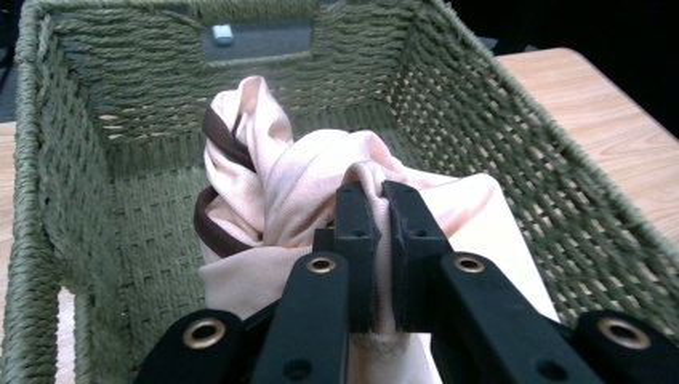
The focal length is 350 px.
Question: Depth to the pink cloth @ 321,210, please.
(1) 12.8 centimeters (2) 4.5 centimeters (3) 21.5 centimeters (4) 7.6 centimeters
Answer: 1

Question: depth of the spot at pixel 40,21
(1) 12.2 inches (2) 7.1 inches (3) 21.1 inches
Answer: 2

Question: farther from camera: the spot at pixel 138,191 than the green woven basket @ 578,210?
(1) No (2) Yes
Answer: 2

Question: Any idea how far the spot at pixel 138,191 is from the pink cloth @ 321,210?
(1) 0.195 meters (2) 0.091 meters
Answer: 1

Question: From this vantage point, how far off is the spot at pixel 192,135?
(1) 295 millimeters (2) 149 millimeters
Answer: 1

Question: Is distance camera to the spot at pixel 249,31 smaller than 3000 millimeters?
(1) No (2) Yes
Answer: 2

